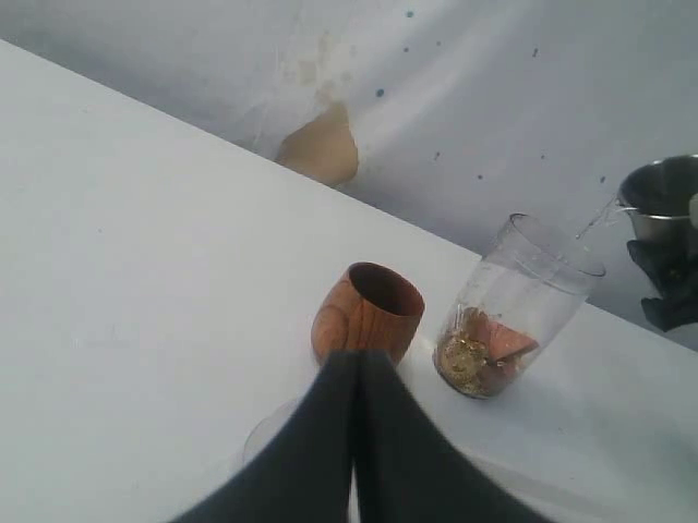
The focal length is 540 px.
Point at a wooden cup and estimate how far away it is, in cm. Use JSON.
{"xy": [370, 311], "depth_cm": 36.7}
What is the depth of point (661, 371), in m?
0.711
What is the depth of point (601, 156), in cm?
74.2
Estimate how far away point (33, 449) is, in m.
0.267
